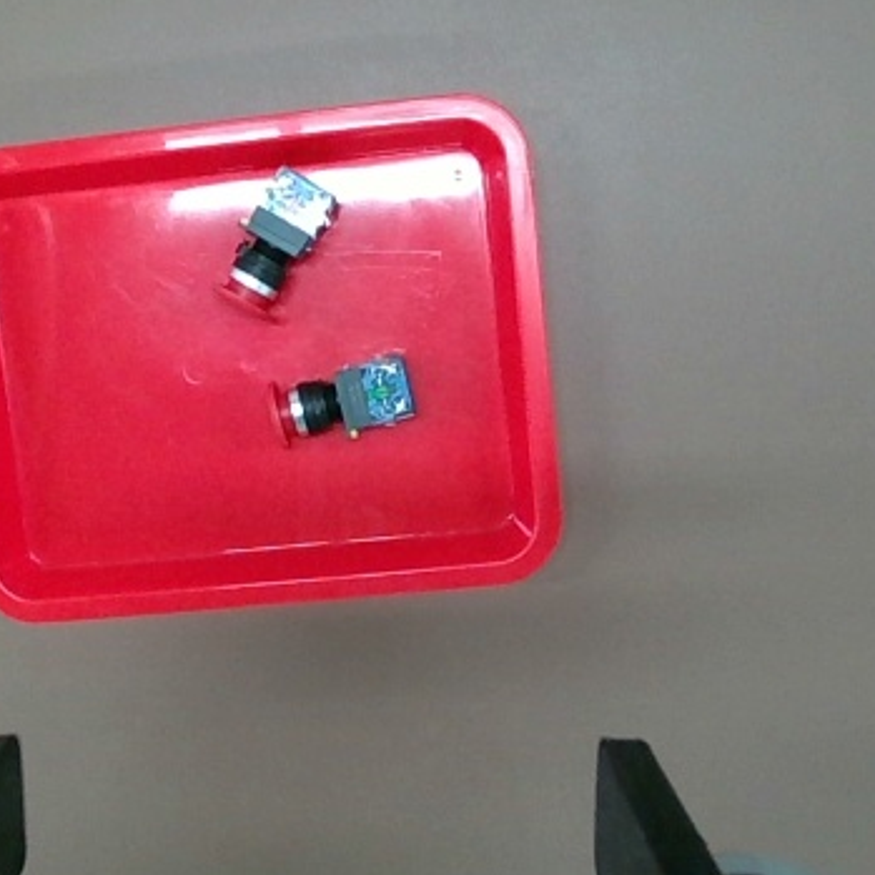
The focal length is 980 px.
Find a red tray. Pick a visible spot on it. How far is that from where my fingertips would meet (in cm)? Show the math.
Where the fingertips would meet: pixel (312, 759), depth ≈ 16.4 cm
Red tray: pixel (129, 480), depth ≈ 56.1 cm
Forward = object depth − fingertip depth = 56.1 − 16.4 = 39.7 cm
Right of the fingertips ≈ -13.1 cm
Down from the fingertips ≈ -1.2 cm
Distance = √(forward² + right² + down²) = √(39.7² + (-13.1)² + (-1.2)²) = 41.8 cm
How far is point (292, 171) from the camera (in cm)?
51.2
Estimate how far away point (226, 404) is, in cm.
55.4
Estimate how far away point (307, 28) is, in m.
0.530
